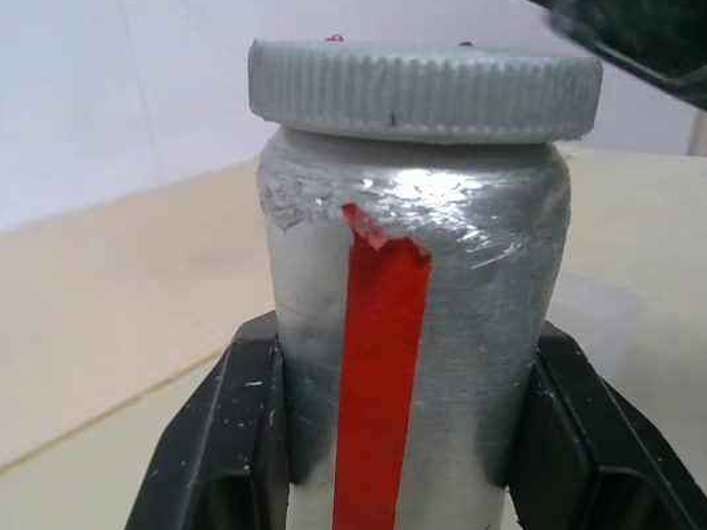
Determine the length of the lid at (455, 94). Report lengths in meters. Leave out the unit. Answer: 0.04
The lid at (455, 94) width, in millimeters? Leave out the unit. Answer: 10
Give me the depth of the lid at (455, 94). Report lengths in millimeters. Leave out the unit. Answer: 56
